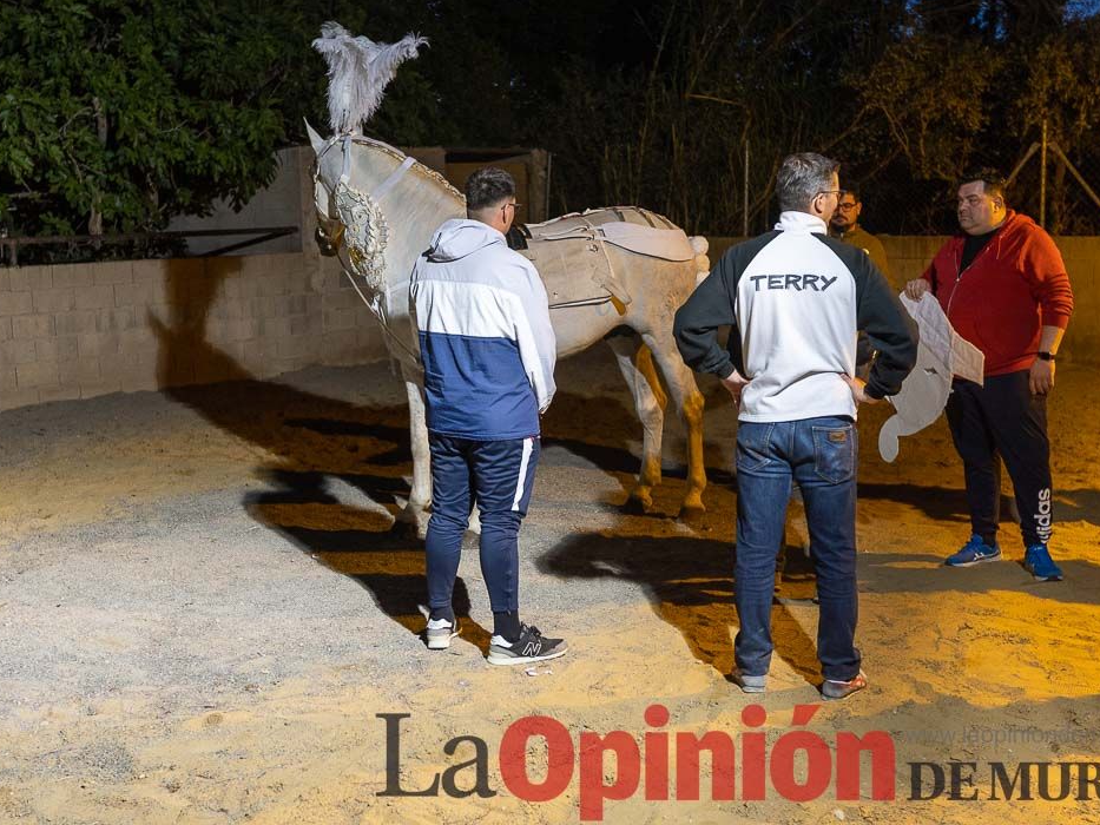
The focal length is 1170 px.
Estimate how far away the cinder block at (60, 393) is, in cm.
1000.0
